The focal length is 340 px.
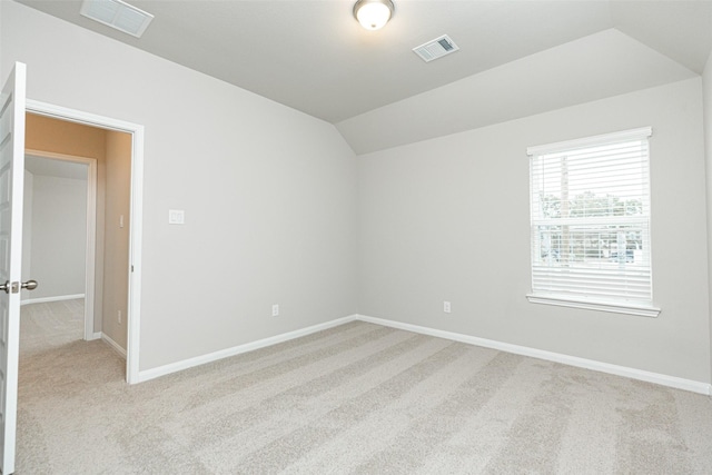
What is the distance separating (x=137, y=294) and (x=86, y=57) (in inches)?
73.0

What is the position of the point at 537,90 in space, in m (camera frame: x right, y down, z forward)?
(1.68, -1.36, 3.13)

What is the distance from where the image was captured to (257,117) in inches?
145

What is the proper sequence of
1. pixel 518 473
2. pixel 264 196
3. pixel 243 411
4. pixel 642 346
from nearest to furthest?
pixel 518 473
pixel 243 411
pixel 642 346
pixel 264 196

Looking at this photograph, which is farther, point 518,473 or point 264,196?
point 264,196

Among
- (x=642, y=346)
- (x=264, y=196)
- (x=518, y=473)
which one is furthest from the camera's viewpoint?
(x=264, y=196)

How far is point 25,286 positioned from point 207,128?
2.02 metres

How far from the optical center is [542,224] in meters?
3.40

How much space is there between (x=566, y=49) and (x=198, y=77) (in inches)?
126

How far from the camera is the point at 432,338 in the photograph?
3.99 meters

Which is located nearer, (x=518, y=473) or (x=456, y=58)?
(x=518, y=473)

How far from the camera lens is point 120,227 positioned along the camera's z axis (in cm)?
361

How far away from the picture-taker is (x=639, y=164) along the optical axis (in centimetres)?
288

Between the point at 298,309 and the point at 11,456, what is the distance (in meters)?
2.67

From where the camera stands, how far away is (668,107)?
2.73 m

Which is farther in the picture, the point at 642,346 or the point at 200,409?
the point at 642,346

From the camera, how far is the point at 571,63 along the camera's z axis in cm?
280

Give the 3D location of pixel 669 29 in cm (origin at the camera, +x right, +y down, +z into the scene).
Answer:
(206, -137, 223)

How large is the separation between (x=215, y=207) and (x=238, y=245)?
0.45m

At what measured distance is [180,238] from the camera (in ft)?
10.1

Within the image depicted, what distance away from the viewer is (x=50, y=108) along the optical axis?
2385 millimetres

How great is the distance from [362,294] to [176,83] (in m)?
3.36

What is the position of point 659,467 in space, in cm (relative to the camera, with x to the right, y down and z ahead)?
(156, 118, 174)
